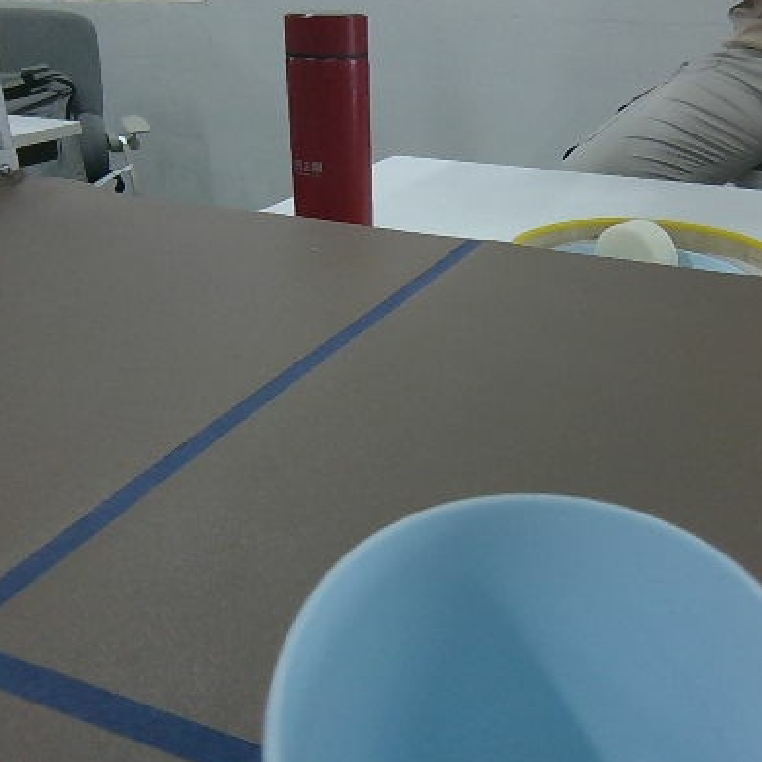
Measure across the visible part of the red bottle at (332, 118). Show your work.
Actual span: about 6.2 cm
Opposite edges: (289, 120), (369, 117)
Span in pixels = sqrt((369 - 289)^2 + (120 - 117)^2) = 80 px
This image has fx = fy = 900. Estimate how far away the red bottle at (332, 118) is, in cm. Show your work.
Depth = focal length * actual span / span in pixels = 900 * 6.2 / 80 = 69.8 cm
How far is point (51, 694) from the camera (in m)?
0.227
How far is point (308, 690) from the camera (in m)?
0.118
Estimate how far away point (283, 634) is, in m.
0.248
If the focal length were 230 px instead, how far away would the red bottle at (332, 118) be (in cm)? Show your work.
Depth = focal length * actual span / span in pixels = 230 * 6.2 / 80 = 17.8 cm
